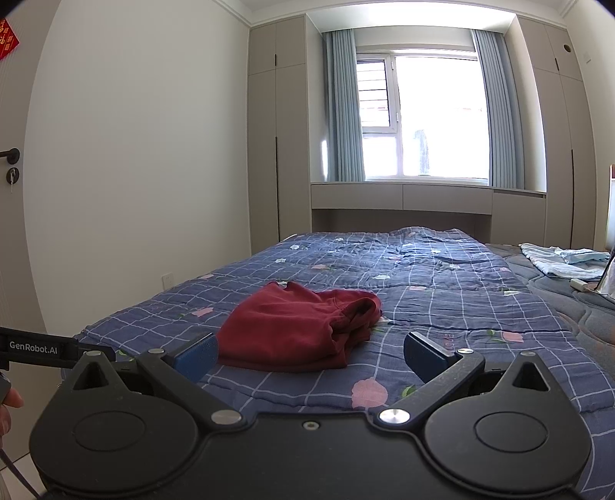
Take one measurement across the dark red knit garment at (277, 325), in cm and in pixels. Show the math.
Real span ≈ 22.4 cm
Endpoints: (226, 319), (369, 338)
Apparent span = √((369 − 226)² + (338 − 319)²) = 144 px
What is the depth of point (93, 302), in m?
1.065
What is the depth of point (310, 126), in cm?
207.6
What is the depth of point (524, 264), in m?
0.953
